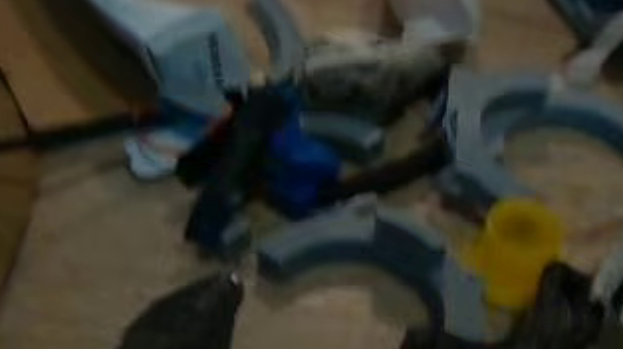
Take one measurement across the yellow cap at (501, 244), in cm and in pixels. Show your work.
Physical size ≈ 2.0 cm
Edges: (480, 228), (541, 273)
Size in the image = √((541 − 480)² + (273 − 228)²) = 76 px
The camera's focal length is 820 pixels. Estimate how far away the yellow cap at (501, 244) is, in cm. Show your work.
Depth = focal length × physical size / size in the image = 820 × 2.0 / 76 = 21.6 cm
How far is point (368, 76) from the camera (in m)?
0.253
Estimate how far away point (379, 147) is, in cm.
25.4
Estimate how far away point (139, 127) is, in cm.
24.5
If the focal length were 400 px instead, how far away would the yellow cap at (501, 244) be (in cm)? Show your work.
Depth = focal length × physical size / size in the image = 400 × 2.0 / 76 = 10.5 cm
